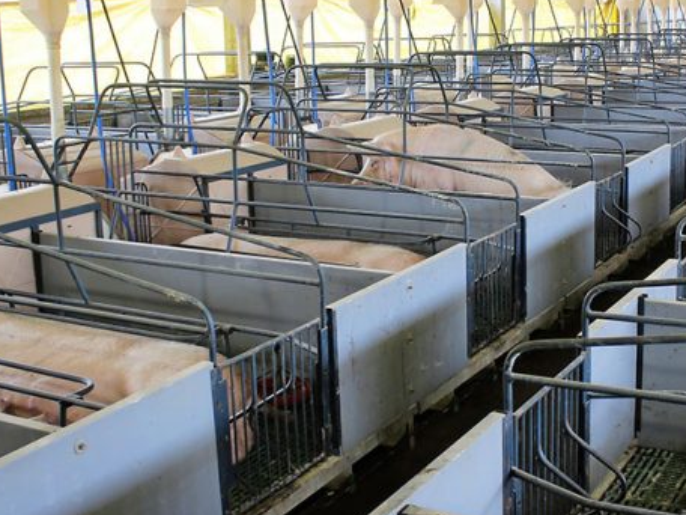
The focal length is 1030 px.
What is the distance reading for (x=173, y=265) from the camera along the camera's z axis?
4.60m

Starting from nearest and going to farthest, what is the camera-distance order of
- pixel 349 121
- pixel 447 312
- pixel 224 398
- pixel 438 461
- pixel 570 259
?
pixel 438 461, pixel 224 398, pixel 447 312, pixel 570 259, pixel 349 121

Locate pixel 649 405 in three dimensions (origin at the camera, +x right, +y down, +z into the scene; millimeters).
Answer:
(1213, 590, 4028)

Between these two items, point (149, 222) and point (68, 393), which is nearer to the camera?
point (68, 393)

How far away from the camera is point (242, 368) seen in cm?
398

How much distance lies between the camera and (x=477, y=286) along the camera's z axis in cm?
533

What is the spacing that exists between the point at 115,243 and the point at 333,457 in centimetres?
176

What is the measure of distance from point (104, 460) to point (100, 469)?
0.09 feet

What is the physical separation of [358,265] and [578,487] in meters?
2.35

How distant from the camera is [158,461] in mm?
3343

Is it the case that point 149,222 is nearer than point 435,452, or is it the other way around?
point 435,452

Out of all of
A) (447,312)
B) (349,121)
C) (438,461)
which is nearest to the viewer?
(438,461)

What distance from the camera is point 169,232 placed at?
6625mm

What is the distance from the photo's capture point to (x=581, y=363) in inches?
139

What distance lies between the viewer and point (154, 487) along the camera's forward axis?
3339 mm

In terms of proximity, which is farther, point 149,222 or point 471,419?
point 149,222

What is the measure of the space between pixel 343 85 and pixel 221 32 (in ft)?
8.63

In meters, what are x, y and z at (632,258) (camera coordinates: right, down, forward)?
(2.03, 0.01, 7.09)

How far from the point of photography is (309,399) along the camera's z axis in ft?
14.2

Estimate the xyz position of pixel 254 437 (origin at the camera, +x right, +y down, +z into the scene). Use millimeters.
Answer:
(-326, 675, 3987)

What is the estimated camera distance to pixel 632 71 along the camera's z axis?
14111 millimetres

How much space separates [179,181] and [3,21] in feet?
24.7

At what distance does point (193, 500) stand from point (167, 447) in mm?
246
